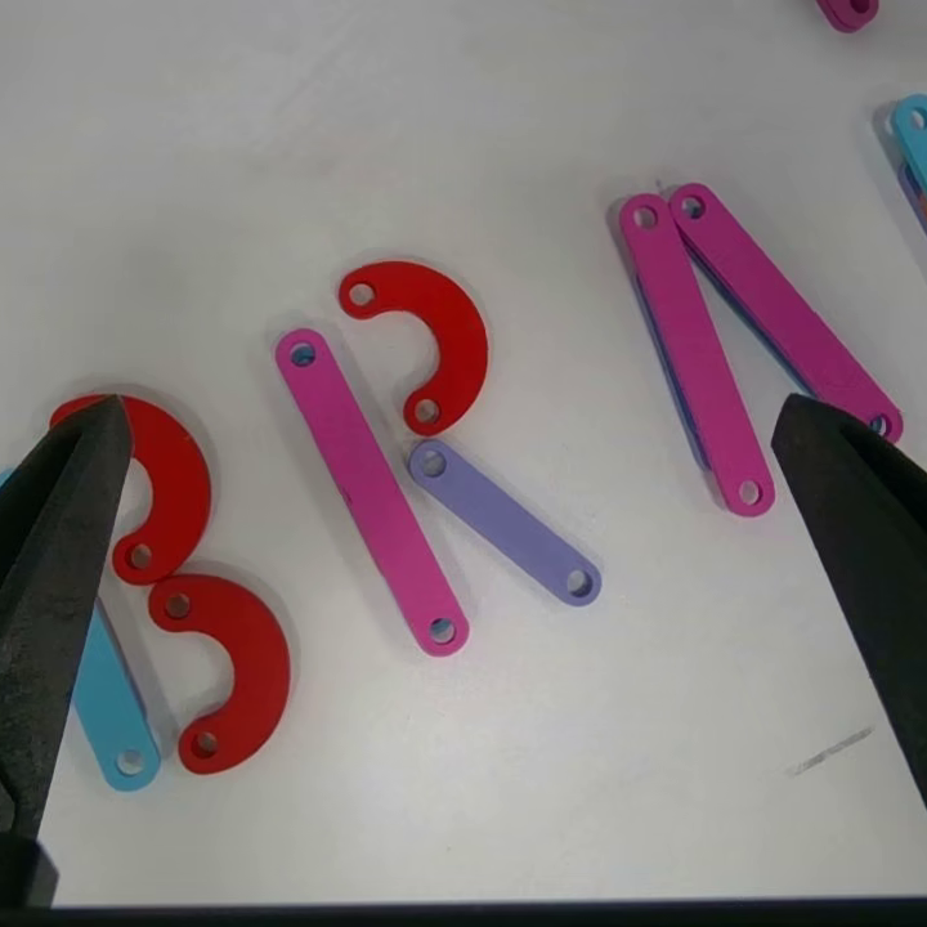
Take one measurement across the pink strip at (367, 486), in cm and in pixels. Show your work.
True size ~ 13.1 cm
Edges: (291, 333), (451, 653)
Apparent size = sqrt((451 - 291)**2 + (653 - 333)**2) = 358 px
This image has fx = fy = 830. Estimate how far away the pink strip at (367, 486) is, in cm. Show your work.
Distance = focal length * true size / apparent size = 830 * 13.1 / 358 = 30.4 cm
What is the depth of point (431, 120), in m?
0.325
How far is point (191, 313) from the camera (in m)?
0.312
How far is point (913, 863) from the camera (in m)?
0.319
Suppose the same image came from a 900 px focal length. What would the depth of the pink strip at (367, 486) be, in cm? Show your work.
Distance = focal length * true size / apparent size = 900 * 13.1 / 358 = 32.9 cm
